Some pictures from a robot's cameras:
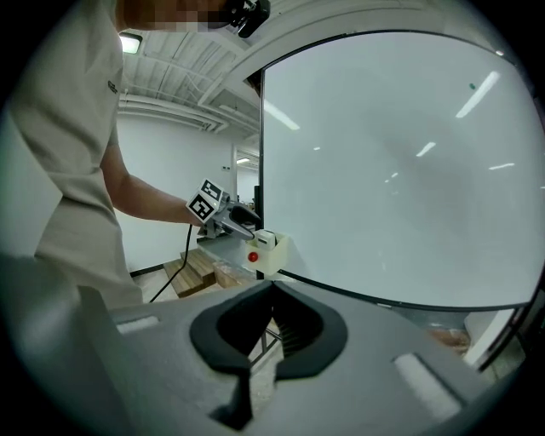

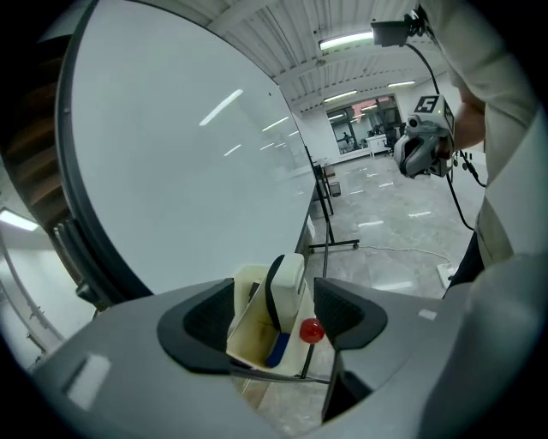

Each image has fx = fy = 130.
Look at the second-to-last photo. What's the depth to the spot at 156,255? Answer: 164.9 cm.
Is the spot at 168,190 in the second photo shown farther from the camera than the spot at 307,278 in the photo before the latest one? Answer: No.
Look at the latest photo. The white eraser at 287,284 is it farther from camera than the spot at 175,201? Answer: No.
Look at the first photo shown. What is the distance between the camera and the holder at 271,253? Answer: 35.4 cm.
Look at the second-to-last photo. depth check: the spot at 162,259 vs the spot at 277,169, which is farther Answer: The spot at 162,259.
